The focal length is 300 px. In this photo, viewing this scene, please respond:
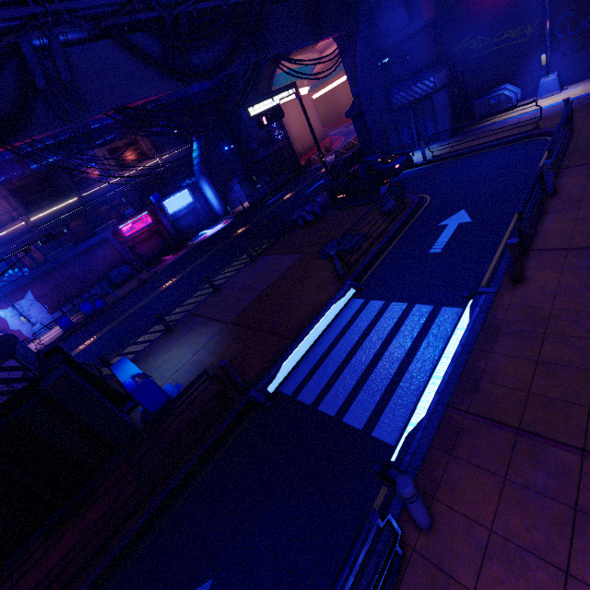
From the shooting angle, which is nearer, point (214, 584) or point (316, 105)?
point (214, 584)

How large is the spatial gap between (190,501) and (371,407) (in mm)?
4240

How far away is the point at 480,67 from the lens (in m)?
18.7

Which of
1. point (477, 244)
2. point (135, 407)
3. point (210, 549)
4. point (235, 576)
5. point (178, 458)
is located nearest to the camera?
point (235, 576)

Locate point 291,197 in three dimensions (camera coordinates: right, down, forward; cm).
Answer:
(-29, -886, 2688)

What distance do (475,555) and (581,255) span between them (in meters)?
6.53

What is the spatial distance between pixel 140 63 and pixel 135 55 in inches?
10.0

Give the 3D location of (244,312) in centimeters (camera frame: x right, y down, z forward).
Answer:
(-198, 71, 1163)

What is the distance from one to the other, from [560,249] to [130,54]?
51.3 ft

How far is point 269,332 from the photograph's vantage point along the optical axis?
9672mm

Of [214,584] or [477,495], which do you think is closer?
[477,495]

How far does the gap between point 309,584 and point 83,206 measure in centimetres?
3777

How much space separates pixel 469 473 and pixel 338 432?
7.65 ft

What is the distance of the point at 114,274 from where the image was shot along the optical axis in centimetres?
2756

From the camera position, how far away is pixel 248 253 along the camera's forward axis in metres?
16.0

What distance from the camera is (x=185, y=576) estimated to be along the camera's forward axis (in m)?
4.99

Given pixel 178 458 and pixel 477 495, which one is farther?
pixel 178 458

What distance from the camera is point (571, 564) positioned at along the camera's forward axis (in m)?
3.20

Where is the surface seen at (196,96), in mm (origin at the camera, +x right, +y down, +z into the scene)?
(-9454, -19130, 28406)

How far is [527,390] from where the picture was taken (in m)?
4.80

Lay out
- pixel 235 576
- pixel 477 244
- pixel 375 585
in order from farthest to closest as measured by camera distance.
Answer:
pixel 477 244, pixel 235 576, pixel 375 585

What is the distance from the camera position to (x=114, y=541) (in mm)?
5906

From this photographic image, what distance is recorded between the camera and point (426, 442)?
4848 millimetres
